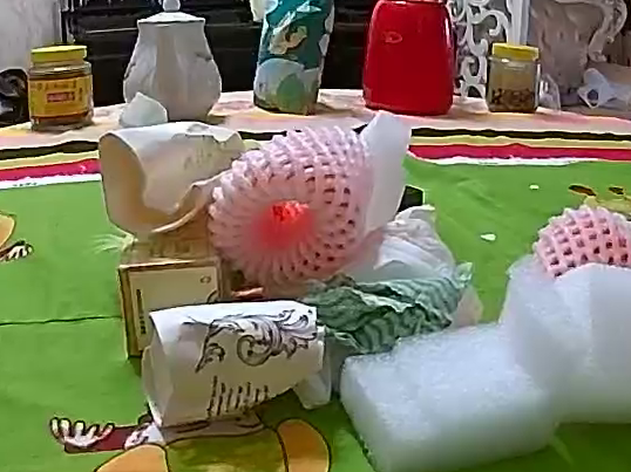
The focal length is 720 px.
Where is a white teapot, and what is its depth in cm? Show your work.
Pixel: (171, 61)
Edge pixels: (129, 60), (215, 60)
Apparent size = 215 - 129 = 86 px
Actual size ≈ 11.1 cm
Depth = focal length × actual size / apparent size = 720 × 11.1 / 86 = 92.9 cm
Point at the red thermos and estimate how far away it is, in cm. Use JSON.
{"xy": [412, 38], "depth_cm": 98.2}
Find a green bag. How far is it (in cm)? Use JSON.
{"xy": [294, 32], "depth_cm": 95.9}
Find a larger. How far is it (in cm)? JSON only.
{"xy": [289, 219], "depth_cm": 34.7}
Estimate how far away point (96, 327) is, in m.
0.402
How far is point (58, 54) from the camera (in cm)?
88.4
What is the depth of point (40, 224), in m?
0.562
